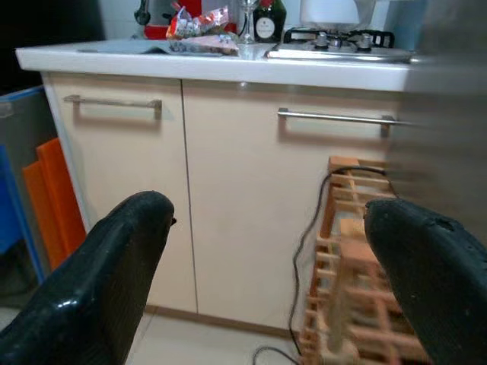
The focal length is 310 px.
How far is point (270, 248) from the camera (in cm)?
71.0
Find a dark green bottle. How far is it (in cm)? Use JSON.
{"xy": [269, 14], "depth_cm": 87.9}
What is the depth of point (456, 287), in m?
0.06
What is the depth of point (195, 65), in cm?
54.9
